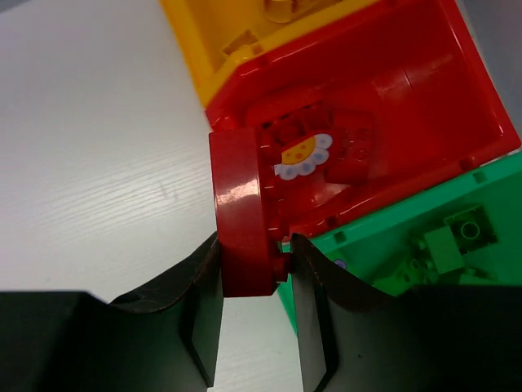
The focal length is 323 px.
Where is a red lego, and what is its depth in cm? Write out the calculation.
Position in the image: (240, 214)
Edges: (243, 129), (259, 294)
Span in the image = sqrt((259 - 243)^2 + (294 - 129)^2) = 166 px
True span ≈ 6.6 cm
Depth = focal length * true span / span in the image = 323 * 6.6 / 166 = 12.8 cm
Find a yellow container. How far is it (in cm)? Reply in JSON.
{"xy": [232, 28], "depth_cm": 27.7}
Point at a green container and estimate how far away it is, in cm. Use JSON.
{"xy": [383, 253], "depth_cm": 25.9}
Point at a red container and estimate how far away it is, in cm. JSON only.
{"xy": [408, 90], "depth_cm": 26.5}
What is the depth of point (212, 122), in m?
0.253
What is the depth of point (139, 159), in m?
0.297
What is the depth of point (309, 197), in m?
0.276
